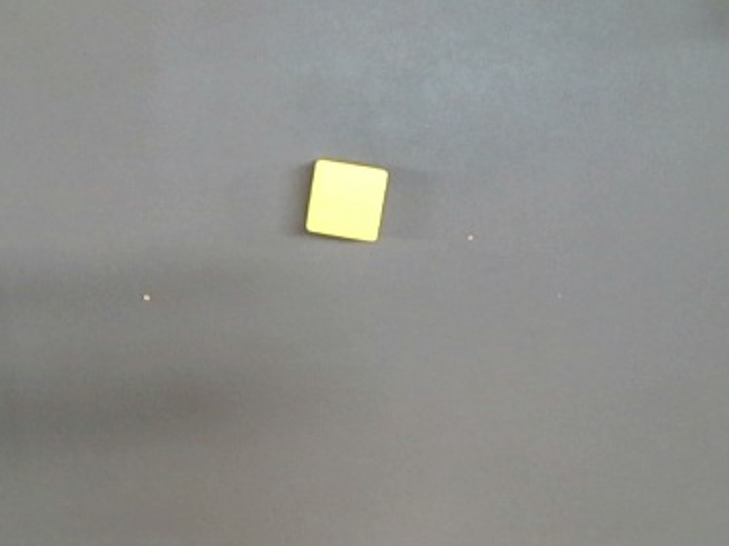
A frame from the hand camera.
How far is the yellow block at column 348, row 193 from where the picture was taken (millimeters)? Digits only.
551
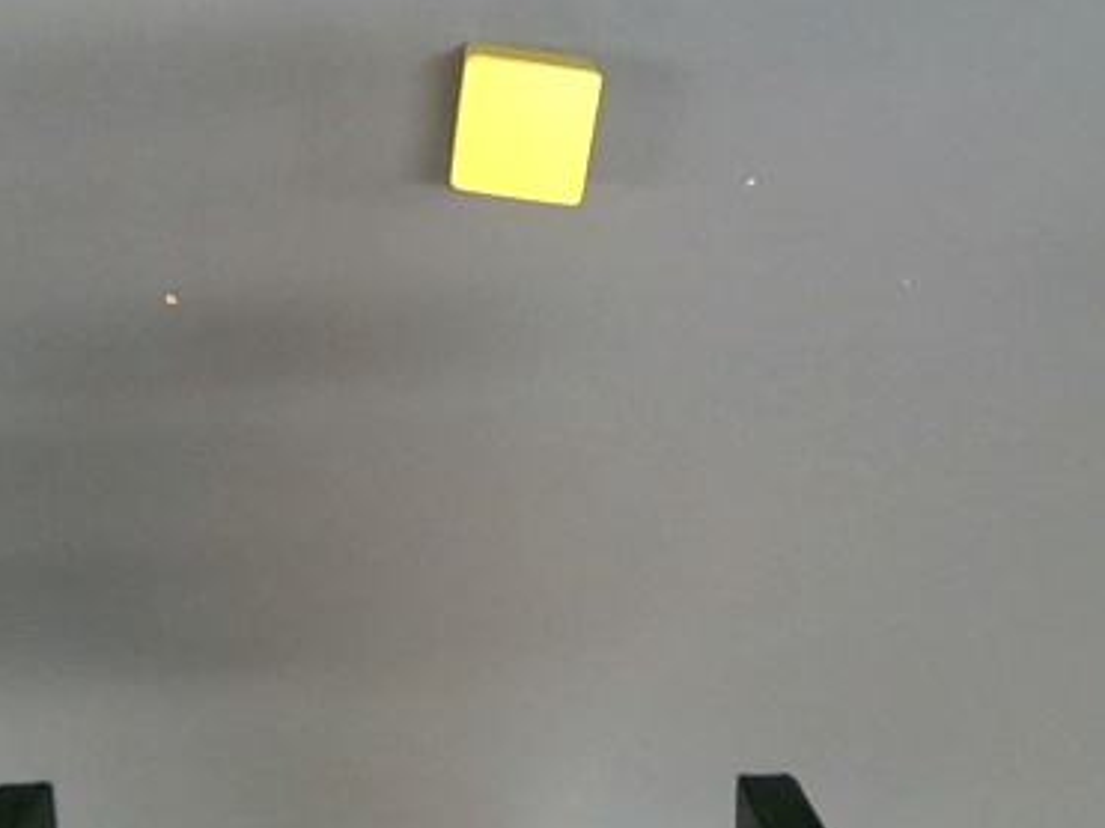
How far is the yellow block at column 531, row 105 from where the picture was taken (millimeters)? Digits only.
423
